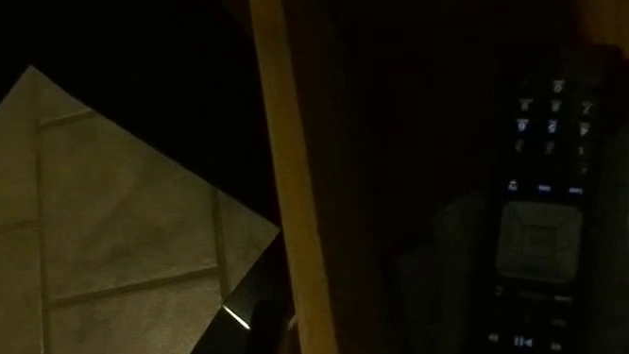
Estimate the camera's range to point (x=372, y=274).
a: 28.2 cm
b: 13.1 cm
a
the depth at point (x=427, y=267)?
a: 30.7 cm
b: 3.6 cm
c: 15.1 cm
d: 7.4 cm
a
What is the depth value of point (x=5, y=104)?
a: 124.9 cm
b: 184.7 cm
a
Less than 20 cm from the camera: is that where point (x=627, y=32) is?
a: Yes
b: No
b
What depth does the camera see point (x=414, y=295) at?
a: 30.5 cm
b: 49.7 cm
a
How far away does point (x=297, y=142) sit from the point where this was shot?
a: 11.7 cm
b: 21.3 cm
b
